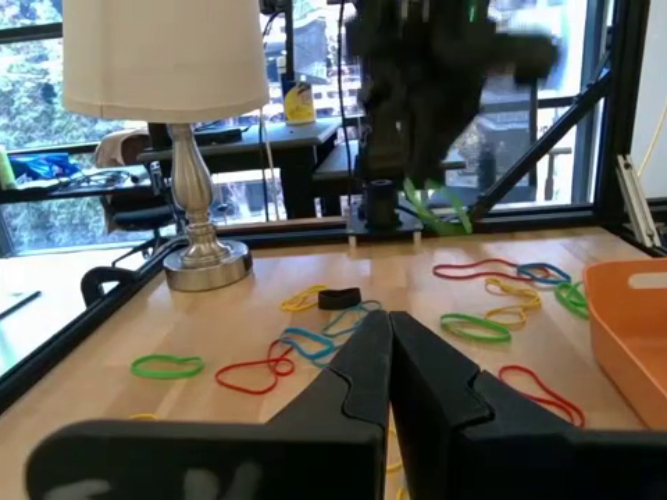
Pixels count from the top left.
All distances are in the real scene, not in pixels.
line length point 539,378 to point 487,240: 364 mm
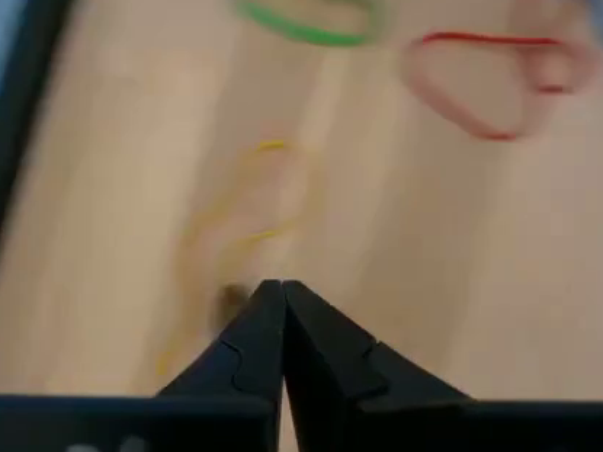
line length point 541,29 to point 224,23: 149 mm
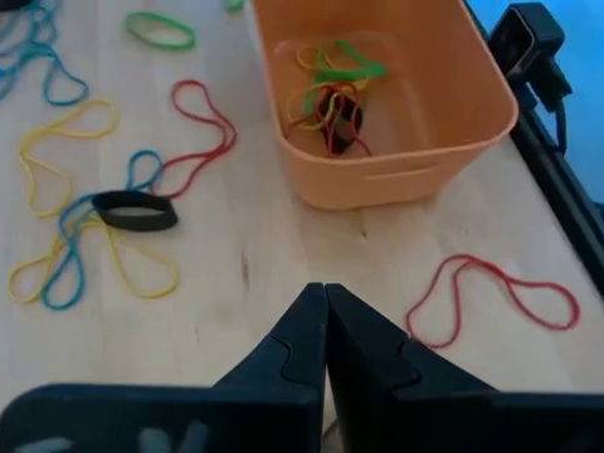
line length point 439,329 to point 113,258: 224 mm
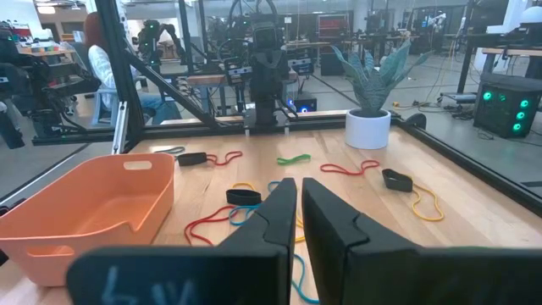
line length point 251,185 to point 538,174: 2862 mm
